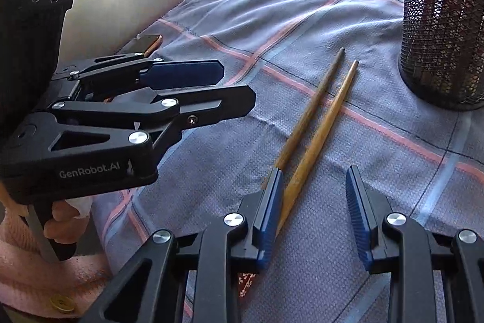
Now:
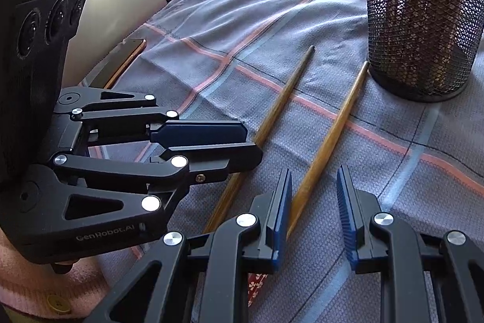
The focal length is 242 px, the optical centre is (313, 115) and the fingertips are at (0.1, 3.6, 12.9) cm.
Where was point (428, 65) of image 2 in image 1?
[463, 74]
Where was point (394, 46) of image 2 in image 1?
[429, 54]
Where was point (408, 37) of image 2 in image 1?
[444, 45]
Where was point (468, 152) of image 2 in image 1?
out of view
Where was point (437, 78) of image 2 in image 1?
[471, 87]
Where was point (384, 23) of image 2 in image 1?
[420, 30]
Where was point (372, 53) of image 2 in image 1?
[406, 59]
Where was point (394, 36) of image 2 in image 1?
[429, 44]
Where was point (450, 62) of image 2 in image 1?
[483, 72]
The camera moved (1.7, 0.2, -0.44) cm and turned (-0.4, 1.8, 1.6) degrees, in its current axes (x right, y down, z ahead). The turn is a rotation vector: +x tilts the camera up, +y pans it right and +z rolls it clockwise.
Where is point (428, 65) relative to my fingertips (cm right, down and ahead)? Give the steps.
Same point in image 1: (463, 74)
Lens distortion: too large to triangulate
Depth by eye ≈ 12.9 cm
Right of the camera ≈ 6.8 cm
Down from the camera ≈ -3.0 cm
Offset = (right, down, depth) - fingertips = (6.8, -3.0, 12.9) - (0.1, 3.6, 12.9) = (6.7, -6.6, 0.0) cm
Would closing now pinch that exact spot? no
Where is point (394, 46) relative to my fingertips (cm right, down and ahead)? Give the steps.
Same point in image 1: (429, 54)
Lens distortion: too large to triangulate
Depth by eye ≈ 13.6 cm
Right of the camera ≈ 4.9 cm
Down from the camera ≈ -4.2 cm
Offset = (right, down, depth) - fingertips = (4.9, -4.2, 13.6) - (0.1, 3.6, 12.9) = (4.8, -7.8, 0.7) cm
Would closing now pinch that exact spot? no
